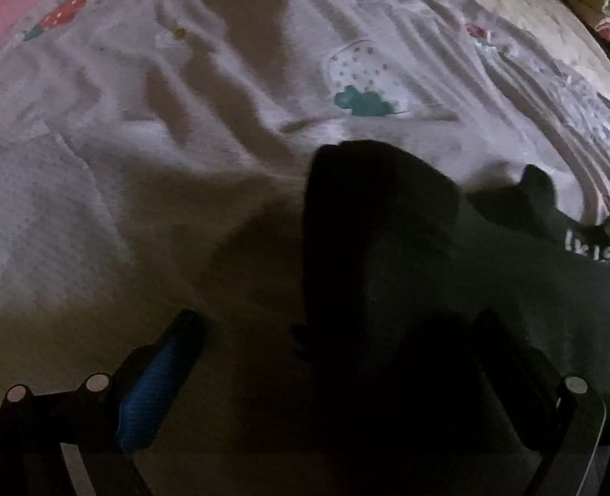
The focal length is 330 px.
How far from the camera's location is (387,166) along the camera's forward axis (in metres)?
0.106

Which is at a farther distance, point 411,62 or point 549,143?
point 549,143

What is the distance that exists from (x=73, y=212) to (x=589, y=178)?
38.0 cm

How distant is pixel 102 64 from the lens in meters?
0.166

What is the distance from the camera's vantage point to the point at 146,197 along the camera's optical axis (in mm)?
127

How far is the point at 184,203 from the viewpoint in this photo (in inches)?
5.04

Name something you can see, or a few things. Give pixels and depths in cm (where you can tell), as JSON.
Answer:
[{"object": "white printed sheet", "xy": [174, 95], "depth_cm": 15.8}, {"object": "dark garment", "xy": [444, 257]}]

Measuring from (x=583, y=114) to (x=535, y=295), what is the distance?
36.3 cm

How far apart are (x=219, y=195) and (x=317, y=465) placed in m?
0.114

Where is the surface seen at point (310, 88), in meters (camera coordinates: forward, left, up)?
(0.169, -0.002, 0.087)

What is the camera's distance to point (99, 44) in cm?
17.4

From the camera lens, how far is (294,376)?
0.120 m

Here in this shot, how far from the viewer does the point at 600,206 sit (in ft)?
0.689

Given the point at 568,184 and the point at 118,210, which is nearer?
the point at 118,210

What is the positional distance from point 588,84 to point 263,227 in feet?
1.898

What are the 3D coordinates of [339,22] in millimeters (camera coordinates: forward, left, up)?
(193, -21, 156)

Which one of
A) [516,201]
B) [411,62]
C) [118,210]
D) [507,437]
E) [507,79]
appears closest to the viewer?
[507,437]

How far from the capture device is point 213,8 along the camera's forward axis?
0.208 meters
